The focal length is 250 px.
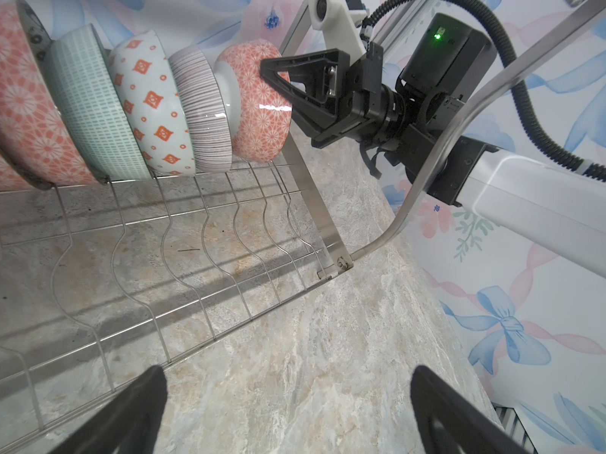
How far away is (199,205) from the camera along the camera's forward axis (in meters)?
0.31

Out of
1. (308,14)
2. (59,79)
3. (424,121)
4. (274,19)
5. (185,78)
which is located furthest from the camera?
(274,19)

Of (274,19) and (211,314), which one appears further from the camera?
(274,19)

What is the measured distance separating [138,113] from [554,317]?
644 mm

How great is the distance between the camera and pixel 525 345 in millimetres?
483

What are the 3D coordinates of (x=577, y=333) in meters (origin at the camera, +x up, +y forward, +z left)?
(-0.161, 0.429, -0.443)

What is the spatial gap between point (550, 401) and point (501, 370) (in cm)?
7.4

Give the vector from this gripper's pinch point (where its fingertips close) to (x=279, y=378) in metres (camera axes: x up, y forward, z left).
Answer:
(-0.107, 0.190, 0.022)

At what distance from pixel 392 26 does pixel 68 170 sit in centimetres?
60.0

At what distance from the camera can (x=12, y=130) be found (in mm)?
144

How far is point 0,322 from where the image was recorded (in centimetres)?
18.1

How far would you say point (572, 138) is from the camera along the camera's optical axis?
40.3 cm

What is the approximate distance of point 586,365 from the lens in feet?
1.40

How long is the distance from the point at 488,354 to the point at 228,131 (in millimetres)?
625

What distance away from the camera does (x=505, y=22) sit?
435 mm

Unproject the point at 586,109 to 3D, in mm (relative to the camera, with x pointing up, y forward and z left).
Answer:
(159, 390, -407)

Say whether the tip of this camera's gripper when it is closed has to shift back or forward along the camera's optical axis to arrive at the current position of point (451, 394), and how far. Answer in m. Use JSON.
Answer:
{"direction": "back", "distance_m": 0.017}

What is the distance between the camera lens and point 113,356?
0.21 meters

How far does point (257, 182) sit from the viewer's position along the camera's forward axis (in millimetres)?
375

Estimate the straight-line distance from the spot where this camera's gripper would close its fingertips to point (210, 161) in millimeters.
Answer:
196

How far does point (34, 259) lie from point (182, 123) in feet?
0.55

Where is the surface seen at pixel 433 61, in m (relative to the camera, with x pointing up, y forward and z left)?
(0.146, 0.249, -0.122)

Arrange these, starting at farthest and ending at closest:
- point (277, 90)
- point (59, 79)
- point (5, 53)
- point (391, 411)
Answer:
point (391, 411) → point (277, 90) → point (59, 79) → point (5, 53)

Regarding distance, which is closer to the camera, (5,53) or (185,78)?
(5,53)

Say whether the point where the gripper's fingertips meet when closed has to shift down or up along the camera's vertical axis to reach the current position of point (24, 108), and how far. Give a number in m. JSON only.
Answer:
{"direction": "up", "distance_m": 0.118}

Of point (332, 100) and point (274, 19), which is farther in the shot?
point (274, 19)

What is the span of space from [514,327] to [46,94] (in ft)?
2.27
